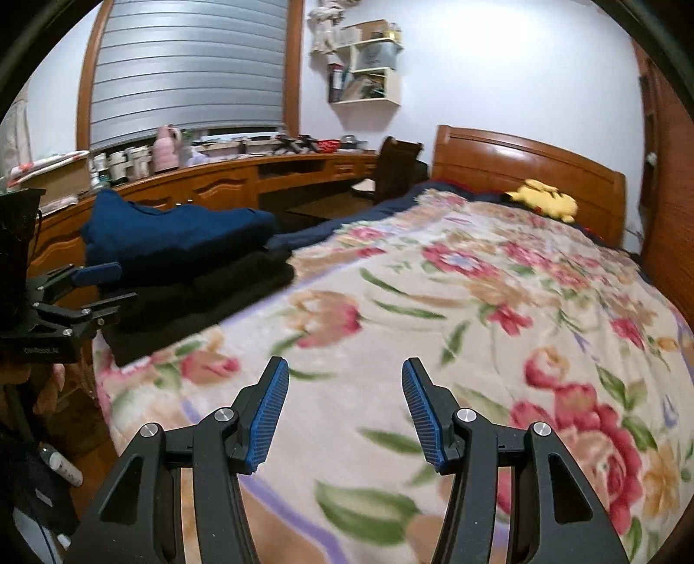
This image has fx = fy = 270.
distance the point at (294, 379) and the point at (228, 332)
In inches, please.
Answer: Approximately 4.3 inches.
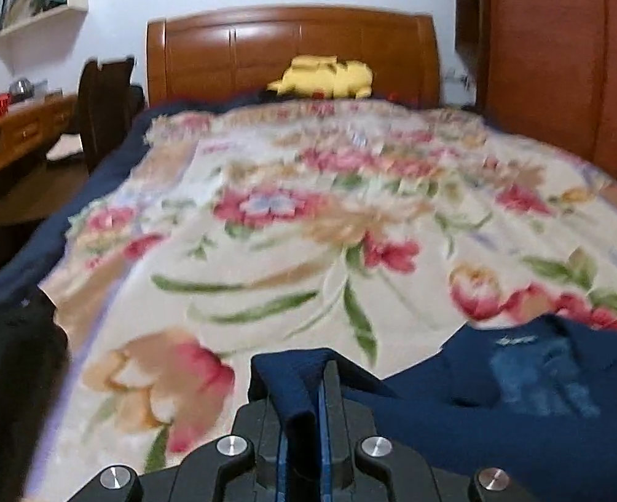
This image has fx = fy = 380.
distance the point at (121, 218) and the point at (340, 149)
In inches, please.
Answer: Approximately 21.7 inches.
